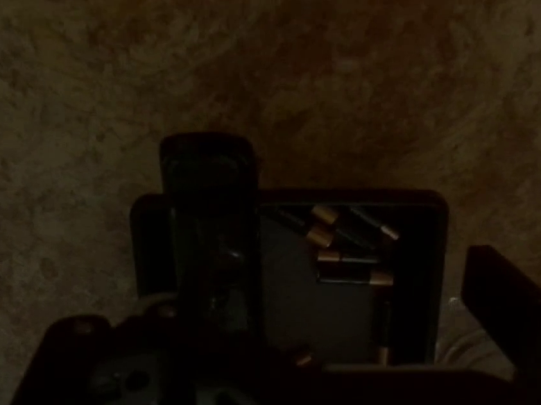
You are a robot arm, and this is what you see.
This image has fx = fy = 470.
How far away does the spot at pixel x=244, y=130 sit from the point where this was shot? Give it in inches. 11.4
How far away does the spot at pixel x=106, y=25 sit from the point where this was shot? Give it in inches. 10.5
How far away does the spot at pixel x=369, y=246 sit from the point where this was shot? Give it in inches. 11.7
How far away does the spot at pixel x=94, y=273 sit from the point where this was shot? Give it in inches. 12.7
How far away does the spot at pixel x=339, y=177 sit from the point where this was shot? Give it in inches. 11.7
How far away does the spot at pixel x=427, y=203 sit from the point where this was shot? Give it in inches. 9.7
